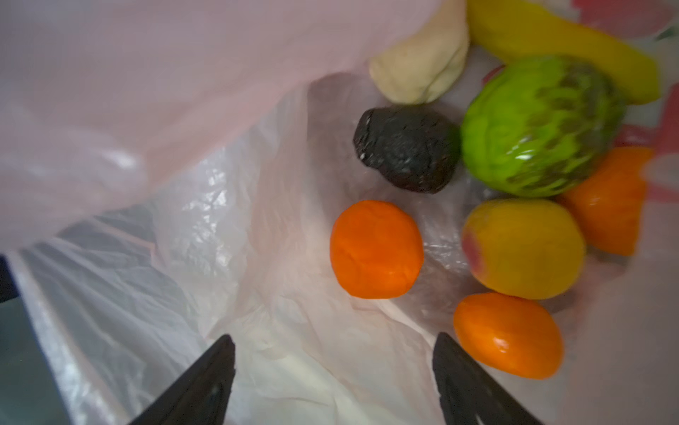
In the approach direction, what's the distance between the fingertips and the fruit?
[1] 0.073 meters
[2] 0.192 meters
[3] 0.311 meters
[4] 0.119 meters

1

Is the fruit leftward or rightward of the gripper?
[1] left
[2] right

2

